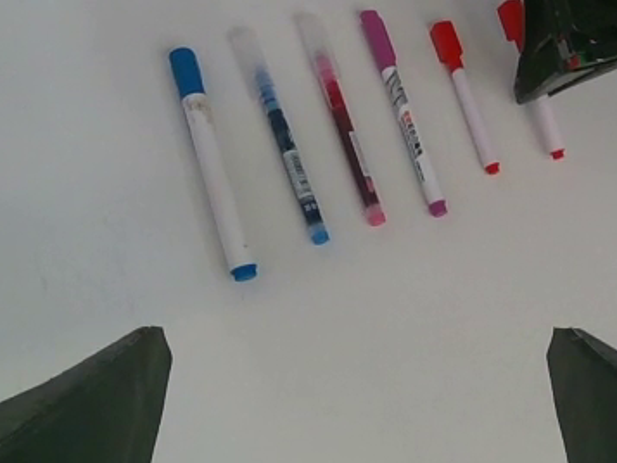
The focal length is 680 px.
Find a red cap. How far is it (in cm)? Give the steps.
Position in the image: (450, 50)
Endpoints: (439, 23), (457, 70)
Span in pixels = sqrt((457 - 439)^2 + (70 - 23)^2) = 50 px
Actual span ≈ 3.3 cm
Depth = focal length * actual span / span in pixels = 680 * 3.3 / 50 = 44.9 cm
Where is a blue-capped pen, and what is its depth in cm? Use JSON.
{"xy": [246, 47], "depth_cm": 41.4}
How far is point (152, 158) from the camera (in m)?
0.39
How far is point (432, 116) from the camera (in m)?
0.42
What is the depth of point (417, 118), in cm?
42.3
